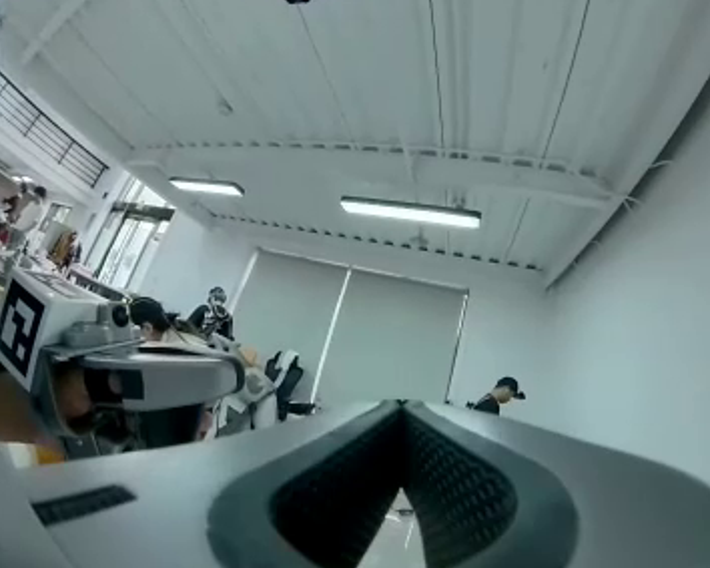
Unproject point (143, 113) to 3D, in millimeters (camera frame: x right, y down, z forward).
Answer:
(-2243, -1671, 2602)

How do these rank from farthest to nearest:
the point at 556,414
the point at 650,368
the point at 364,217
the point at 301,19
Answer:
1. the point at 364,217
2. the point at 556,414
3. the point at 301,19
4. the point at 650,368

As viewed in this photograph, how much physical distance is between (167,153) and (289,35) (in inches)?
100.01

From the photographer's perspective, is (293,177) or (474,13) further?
(293,177)

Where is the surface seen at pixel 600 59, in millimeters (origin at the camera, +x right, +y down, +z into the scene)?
(1114, -1052, 901)

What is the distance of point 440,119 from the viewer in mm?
1708

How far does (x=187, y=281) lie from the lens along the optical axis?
505.1 cm

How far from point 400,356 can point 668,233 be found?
3.143 m

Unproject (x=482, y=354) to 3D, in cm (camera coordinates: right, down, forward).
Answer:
(146.9, 84.9, 331.9)

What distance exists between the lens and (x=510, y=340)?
10.638 ft

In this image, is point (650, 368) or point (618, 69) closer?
point (618, 69)

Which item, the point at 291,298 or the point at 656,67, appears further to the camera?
the point at 291,298

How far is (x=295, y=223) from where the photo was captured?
4325 mm

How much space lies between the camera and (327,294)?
4.323 m

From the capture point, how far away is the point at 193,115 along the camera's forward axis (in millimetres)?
2439

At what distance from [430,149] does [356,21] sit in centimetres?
101.8

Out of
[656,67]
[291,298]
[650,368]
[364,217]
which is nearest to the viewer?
[656,67]

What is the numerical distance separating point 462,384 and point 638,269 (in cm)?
236.5

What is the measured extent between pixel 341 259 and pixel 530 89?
10.752 ft

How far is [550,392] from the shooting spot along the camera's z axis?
269.6cm

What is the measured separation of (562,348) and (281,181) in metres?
3.429

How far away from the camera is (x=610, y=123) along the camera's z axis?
1184 mm

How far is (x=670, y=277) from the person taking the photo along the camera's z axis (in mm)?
1024
